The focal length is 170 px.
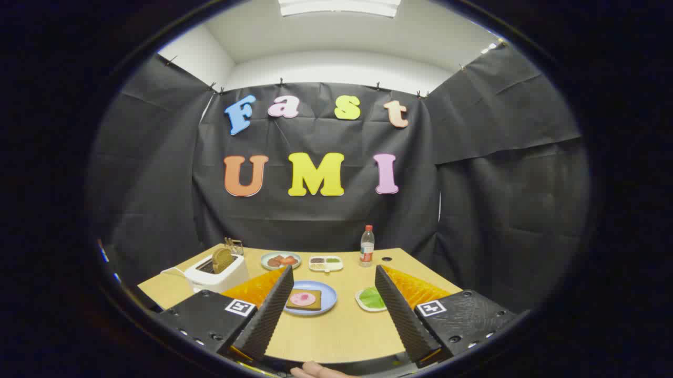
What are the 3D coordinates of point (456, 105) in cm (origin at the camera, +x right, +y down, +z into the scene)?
(80.0, -70.2, 80.8)

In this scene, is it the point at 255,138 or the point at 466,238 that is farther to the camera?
the point at 255,138

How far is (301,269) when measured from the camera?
67.6 centimetres

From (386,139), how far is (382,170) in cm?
26.2

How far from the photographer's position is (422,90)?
1166 mm

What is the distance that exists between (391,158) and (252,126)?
101.4 centimetres

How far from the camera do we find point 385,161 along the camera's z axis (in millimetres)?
1101

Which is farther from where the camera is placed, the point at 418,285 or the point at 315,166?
the point at 315,166

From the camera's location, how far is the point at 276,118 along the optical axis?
101.7cm

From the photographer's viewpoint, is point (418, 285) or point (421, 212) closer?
point (418, 285)

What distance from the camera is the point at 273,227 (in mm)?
982

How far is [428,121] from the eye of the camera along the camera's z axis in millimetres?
1114

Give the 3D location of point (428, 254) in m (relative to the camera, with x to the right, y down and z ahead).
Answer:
(0.663, 0.542, 1.079)

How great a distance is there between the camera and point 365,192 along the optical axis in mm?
1090

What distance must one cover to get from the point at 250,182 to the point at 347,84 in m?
1.128

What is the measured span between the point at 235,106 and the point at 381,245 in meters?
1.644

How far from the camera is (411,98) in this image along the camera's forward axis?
1.135 m
